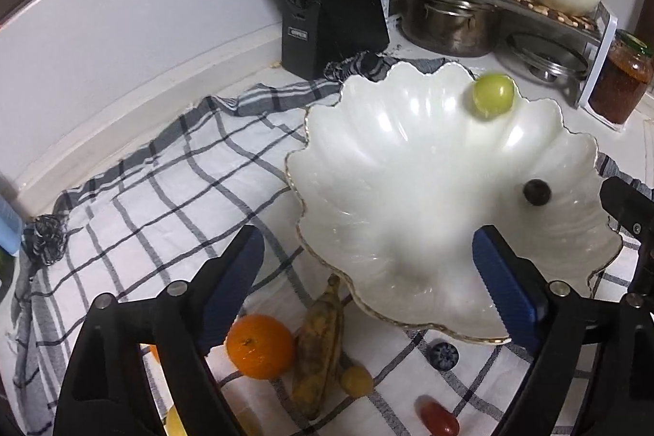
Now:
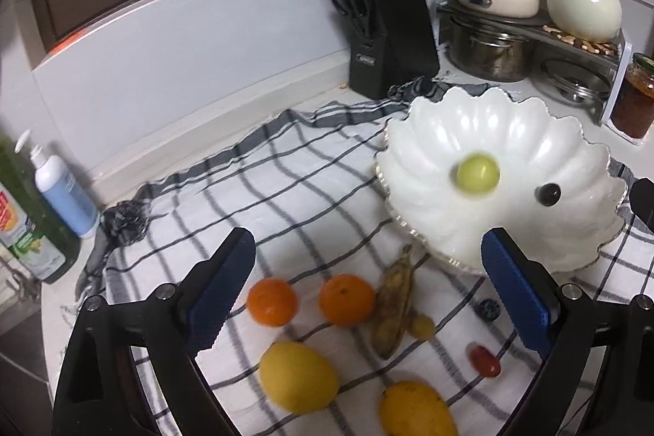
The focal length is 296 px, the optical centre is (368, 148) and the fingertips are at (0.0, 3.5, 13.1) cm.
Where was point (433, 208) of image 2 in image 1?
[370, 219]
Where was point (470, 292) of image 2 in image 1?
[418, 333]
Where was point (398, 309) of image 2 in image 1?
[322, 362]
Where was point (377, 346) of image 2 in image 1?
[300, 407]
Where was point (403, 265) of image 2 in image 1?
[328, 304]
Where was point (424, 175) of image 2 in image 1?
[359, 175]
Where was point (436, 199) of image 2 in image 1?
[375, 206]
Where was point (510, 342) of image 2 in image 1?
[472, 393]
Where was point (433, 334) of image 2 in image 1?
[371, 387]
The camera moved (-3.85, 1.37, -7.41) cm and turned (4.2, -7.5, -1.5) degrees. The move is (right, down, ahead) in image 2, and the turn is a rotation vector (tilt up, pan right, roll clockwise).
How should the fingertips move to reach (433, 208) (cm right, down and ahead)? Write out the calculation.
Same point in image 1: (370, 219)
Lens distortion: small
With the camera's turn undone = (370, 219) rotated by (-4.2, 7.5, 1.5) degrees = (407, 244)
Parallax in y = 244 - 208 = 36 px
Pixels from centre = 244 - 148 = 96 px
Depth = (focal length · move down - pixels from centre · move ahead) / parallax = (296 · 1.37 - 96 · (-7.41)) / 36 = (405.52 - (-711.36)) / 36 = 1116.88 / 36 = 31.0 cm
Right of the camera ≈ 7.1 cm
Down from the camera ≈ 6.6 cm
From the fingertips = (right, down, depth) - fingertips = (7.1, 6.6, 31.0) - (0.0, 3.5, 13.1) = (7.1, 3.1, 17.9) cm
Is that point where the fingertips would close? no
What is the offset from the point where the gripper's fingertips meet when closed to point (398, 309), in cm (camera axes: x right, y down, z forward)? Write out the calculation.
Same point in image 1: (322, 362)
Lens distortion: too large to triangulate
Depth by eye ≈ 21.4 cm
Right of the camera ≈ 2.5 cm
Down from the camera ≈ 13.1 cm
From the fingertips = (right, down, depth) - fingertips = (2.5, 13.1, 21.4) - (0.0, 3.5, 13.1) = (2.5, 9.6, 8.3) cm
Is that point where the fingertips would close? no
